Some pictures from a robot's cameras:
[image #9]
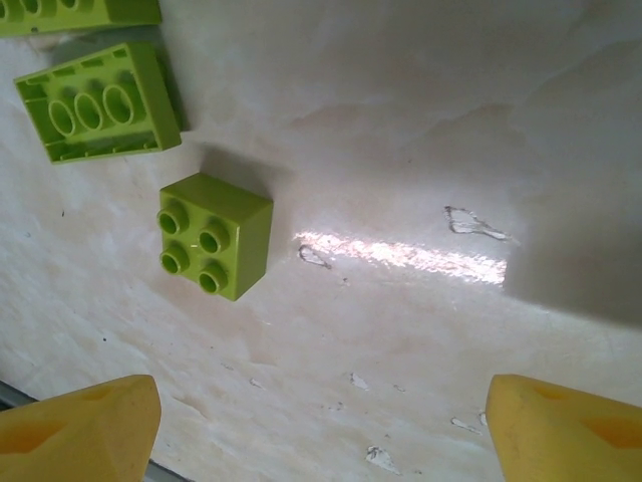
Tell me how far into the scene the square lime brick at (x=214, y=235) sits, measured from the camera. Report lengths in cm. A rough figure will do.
12 cm
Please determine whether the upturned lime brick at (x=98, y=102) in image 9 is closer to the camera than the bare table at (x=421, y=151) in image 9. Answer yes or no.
no
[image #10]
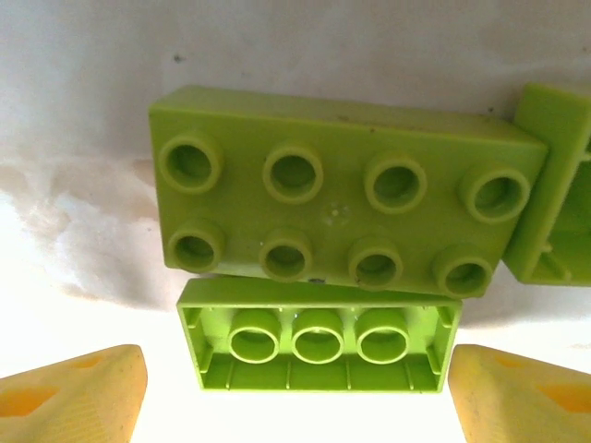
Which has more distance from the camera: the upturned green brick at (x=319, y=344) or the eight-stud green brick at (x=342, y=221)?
the upturned green brick
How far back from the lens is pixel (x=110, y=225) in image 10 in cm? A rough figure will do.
9 cm
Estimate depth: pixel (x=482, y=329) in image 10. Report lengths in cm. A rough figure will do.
10 cm
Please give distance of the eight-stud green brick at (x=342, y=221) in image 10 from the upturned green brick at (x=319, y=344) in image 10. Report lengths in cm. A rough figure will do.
4 cm
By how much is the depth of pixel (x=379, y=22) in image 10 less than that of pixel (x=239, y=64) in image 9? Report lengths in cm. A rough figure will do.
5 cm
